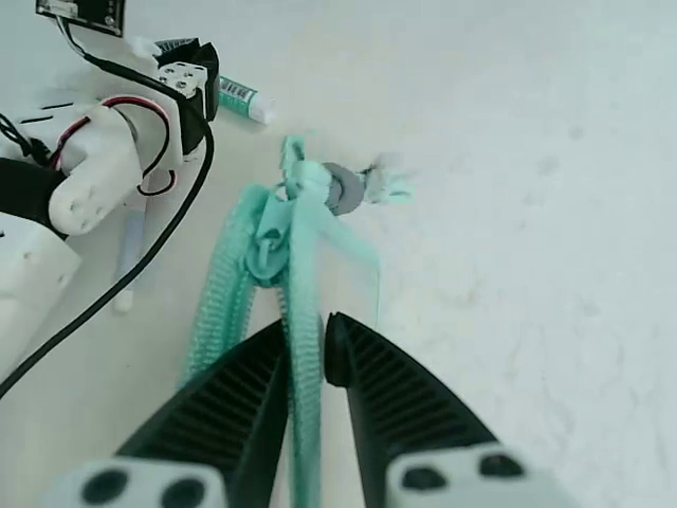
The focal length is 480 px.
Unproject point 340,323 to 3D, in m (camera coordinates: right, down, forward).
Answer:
(0.002, 0.022, 0.137)

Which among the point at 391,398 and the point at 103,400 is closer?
the point at 391,398

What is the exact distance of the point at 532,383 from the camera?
0.300 metres

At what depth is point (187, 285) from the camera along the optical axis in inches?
13.21

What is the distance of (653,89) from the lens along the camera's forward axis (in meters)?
0.325

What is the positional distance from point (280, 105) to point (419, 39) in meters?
0.112

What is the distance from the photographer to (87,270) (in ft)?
1.136

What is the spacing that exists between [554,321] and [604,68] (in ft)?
0.585

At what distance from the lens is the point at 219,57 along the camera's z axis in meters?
0.366

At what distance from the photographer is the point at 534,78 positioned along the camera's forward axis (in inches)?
13.23

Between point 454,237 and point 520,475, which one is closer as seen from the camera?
point 520,475

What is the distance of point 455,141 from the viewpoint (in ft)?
1.093

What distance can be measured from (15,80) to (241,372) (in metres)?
0.393

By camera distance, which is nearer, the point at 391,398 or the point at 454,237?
the point at 391,398

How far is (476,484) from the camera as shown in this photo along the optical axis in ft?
0.242

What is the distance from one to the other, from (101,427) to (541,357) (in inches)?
11.50

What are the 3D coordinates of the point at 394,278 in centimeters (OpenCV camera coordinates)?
(4.1, 2.2, 32.1)

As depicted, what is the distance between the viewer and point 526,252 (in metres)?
0.315

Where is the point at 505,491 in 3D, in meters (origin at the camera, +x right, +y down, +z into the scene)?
(0.026, 0.037, 0.073)

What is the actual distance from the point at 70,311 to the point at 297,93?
22.6 cm

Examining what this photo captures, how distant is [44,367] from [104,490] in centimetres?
31.7
